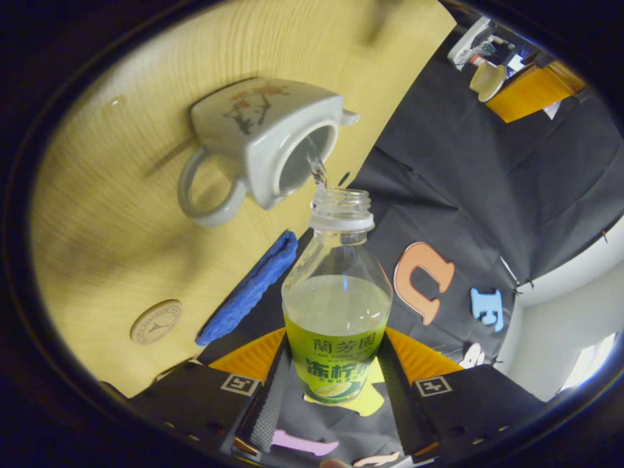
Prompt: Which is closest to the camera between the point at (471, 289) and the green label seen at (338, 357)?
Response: green label seen at (338, 357)

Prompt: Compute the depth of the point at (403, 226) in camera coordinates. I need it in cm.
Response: 71.3

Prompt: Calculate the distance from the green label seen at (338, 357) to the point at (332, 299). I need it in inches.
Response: 1.6

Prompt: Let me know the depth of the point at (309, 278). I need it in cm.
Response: 9.8

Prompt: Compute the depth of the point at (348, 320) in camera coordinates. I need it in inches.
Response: 3.5

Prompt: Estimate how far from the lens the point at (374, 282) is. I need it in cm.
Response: 9.4

